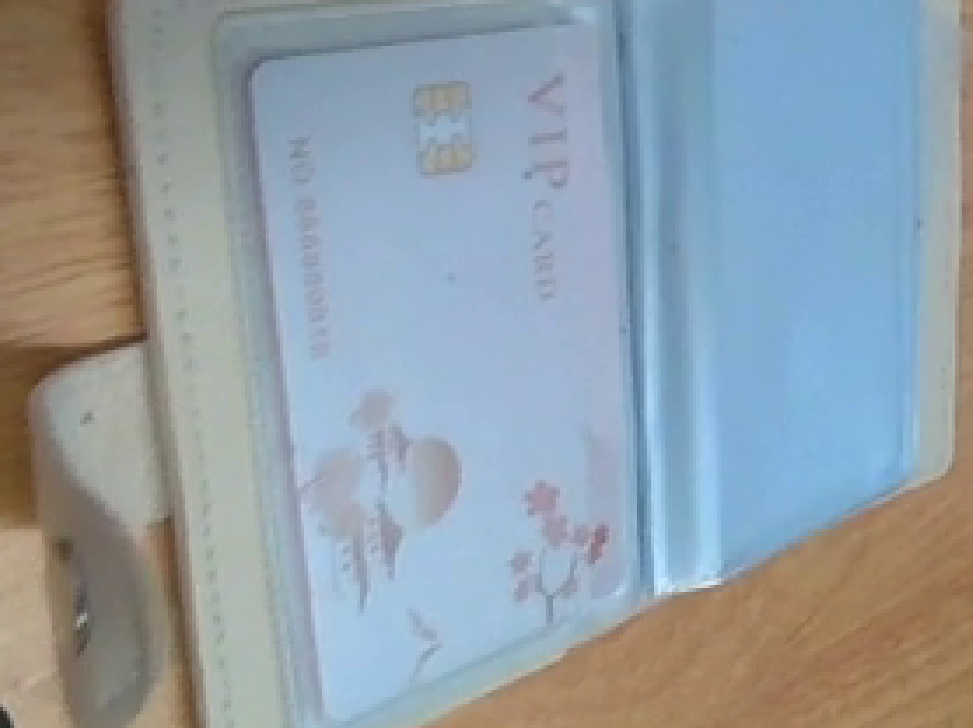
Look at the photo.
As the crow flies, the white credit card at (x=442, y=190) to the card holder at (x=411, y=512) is 0.042m.
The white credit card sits 0.175m from the camera.
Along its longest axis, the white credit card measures 0.085m.
